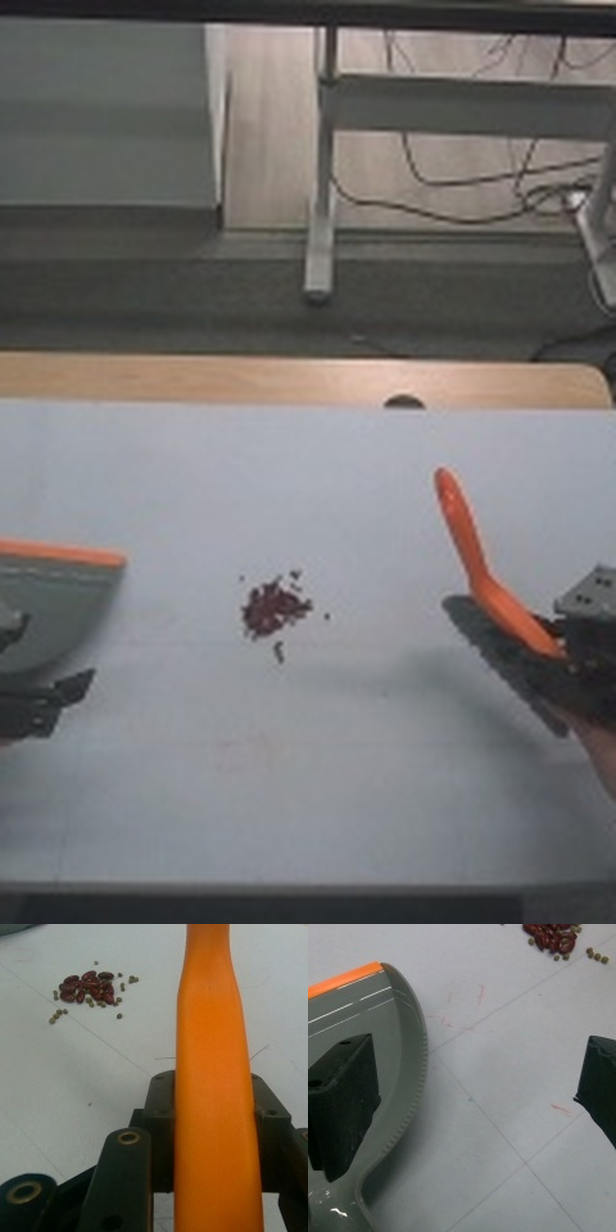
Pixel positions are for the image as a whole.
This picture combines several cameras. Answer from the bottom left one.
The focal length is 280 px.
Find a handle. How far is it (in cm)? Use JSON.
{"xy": [212, 1052], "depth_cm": 8.9}
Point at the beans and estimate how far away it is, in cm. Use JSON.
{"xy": [87, 986], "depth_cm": 27.4}
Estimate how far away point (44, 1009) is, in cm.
26.2
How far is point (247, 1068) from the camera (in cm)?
8.8
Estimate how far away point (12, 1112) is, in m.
0.203
